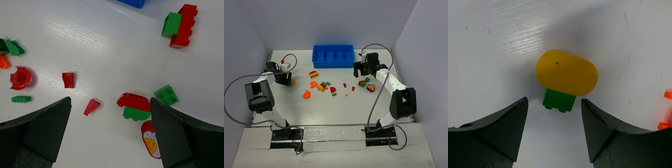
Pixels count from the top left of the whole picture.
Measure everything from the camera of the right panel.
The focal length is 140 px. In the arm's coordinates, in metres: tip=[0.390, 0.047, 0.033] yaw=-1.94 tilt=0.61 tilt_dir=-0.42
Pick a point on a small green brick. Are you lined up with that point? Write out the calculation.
Small green brick: at (559, 100)
Going straight down, the gripper lands at: (554, 100)
Gap right in the image ≈ 0.006 m
Gap up in the image ≈ 0.002 m
Image right, in the arm's axes = (cos(yaw), sin(yaw)) = (cos(-1.94), sin(-1.94)) = (-0.361, -0.933)
Image up, in the arm's axes = (-sin(yaw), cos(yaw)) = (0.933, -0.361)
Move = gap right · image right + gap up · image up = 0.006 · (-0.361, -0.933) + 0.002 · (0.933, -0.361) = (0.000, -0.006) m
New position = tip + move = (0.390, 0.047) + (0.000, -0.006) = (0.390, 0.041) m
Distance to move = √(0.000² + (-0.006)²) = 0.006 m
Lined up (within 0.02 m)? 0.006 < 0.02, so yes
